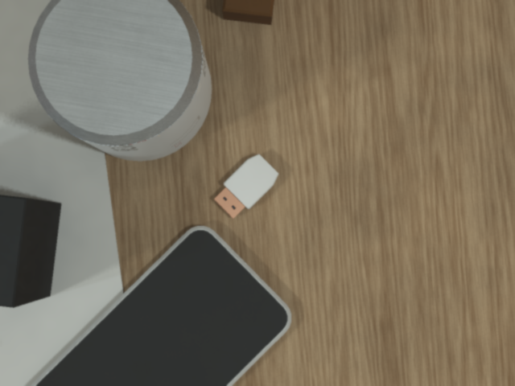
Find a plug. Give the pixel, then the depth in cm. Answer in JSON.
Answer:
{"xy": [246, 185], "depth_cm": 56.7}

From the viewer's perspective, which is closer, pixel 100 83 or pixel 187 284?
pixel 100 83

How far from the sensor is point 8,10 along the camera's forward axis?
0.578 m

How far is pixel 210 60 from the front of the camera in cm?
57.8

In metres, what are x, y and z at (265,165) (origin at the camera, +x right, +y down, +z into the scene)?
(0.004, -0.014, 0.568)

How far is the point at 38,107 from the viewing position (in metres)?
0.576

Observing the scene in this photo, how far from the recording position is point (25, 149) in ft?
1.889

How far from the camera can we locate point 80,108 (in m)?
0.466

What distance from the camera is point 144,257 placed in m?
0.575

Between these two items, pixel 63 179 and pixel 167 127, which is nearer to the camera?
pixel 167 127

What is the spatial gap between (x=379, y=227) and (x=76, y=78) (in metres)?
0.189

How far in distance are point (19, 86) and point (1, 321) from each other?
0.401ft

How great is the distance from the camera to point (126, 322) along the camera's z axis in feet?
1.852

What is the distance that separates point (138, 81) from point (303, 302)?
16.7 cm

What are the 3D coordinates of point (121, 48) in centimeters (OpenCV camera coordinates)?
(-5.7, -6.1, 46.7)

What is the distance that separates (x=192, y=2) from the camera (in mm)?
579

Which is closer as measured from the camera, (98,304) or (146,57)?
(146,57)

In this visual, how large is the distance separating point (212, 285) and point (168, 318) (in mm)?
28
